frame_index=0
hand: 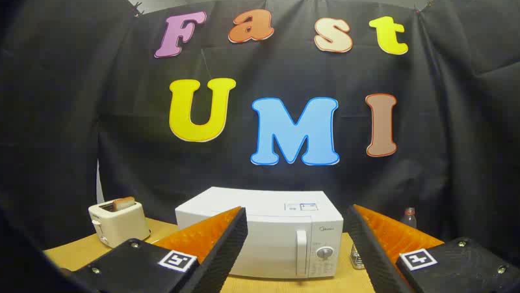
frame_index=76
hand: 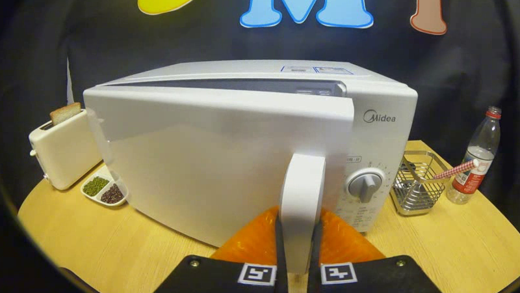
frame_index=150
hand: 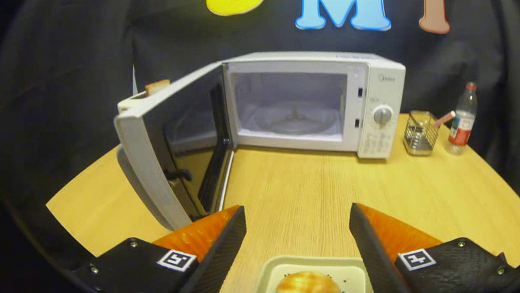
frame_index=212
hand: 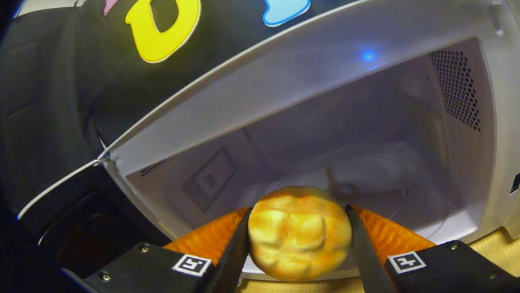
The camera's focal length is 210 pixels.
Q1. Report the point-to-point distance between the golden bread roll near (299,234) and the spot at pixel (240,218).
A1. 0.043 m

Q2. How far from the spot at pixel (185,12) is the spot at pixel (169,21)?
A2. 0.058 m

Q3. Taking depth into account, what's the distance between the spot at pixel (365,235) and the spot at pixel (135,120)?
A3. 0.720 m

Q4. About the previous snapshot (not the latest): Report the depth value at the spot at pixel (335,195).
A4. 0.373 m

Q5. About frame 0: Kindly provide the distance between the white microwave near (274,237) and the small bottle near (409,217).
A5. 0.373 m

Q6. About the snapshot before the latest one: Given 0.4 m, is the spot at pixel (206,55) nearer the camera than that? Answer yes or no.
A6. no

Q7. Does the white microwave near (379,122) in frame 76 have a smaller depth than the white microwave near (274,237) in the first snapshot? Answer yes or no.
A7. yes

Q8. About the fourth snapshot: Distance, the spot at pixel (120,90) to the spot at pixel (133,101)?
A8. 0.085 m

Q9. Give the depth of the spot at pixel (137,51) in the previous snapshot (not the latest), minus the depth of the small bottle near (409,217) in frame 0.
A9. 0.401 m

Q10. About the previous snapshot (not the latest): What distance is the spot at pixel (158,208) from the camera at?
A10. 0.211 m

